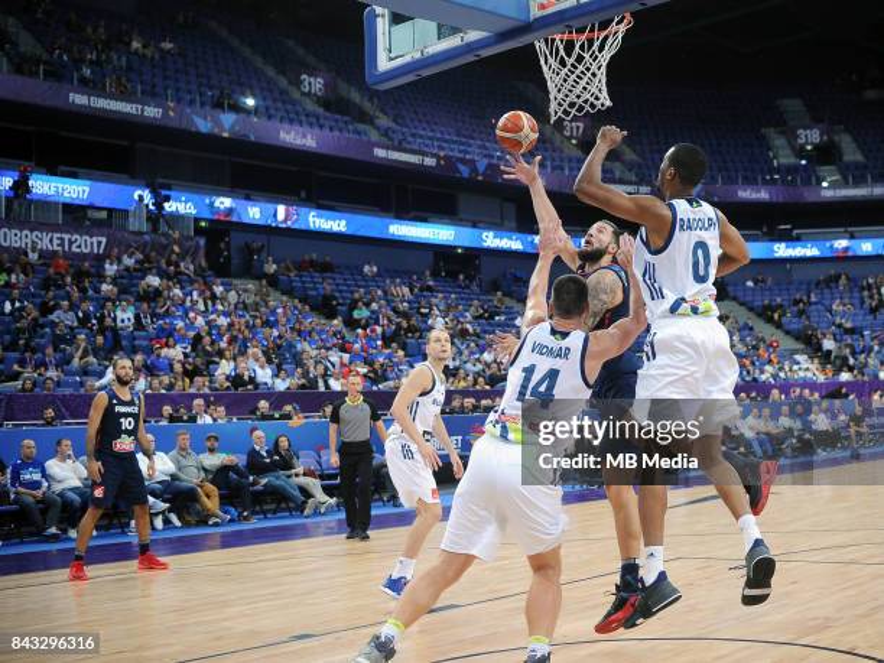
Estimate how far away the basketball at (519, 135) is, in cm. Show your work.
Opposite edges: (517, 110), (517, 154)
Physical size ≈ 26.9 cm
Apparent size = 154 - 110 = 44 px
Focal length ≈ 1000 px
Depth = focal length * physical size / apparent size = 1000 * 26.9 / 44 = 611.4 cm
